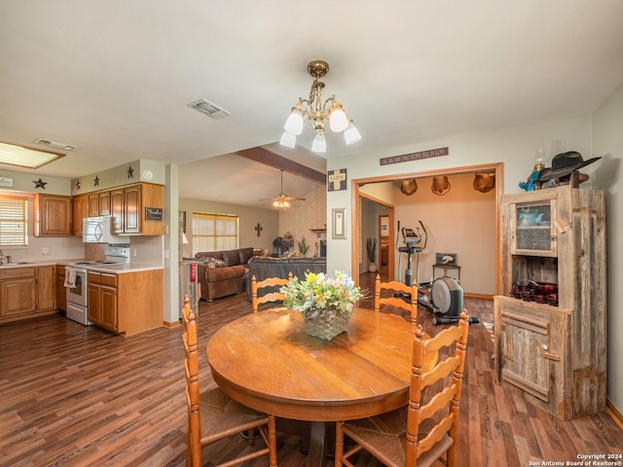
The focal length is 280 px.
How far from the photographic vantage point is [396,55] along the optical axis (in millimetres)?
1595

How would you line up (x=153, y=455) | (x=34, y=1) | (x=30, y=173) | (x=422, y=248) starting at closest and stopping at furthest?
(x=34, y=1)
(x=153, y=455)
(x=30, y=173)
(x=422, y=248)

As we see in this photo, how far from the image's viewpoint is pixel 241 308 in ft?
16.2

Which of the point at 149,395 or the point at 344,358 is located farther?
the point at 149,395

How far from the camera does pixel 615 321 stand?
205 cm

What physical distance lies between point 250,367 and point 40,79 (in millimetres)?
2282

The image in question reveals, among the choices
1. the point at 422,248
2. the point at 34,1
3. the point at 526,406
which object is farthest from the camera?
the point at 422,248

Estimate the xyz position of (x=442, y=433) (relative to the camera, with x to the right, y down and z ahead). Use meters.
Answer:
(0.57, 0.87, 1.21)

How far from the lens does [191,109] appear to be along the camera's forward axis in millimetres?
2260

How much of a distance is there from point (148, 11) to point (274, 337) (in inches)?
70.2

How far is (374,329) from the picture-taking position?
6.00 ft

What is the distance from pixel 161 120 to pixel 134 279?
92.0 inches

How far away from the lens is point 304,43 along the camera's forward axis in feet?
4.87

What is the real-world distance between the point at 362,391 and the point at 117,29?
2066mm

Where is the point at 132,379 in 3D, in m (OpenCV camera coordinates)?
(-1.65, 1.36, 2.57)

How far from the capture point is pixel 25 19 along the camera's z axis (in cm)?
133

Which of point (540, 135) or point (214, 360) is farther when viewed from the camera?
point (540, 135)

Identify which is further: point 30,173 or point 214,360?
point 30,173

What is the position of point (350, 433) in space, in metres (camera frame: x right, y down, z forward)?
(0.18, 0.93, 1.28)

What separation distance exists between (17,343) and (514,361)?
5397mm

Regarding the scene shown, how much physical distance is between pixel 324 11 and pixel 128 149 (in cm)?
304

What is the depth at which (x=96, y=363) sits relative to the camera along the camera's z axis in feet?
9.48

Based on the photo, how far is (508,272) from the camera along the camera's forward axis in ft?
8.09
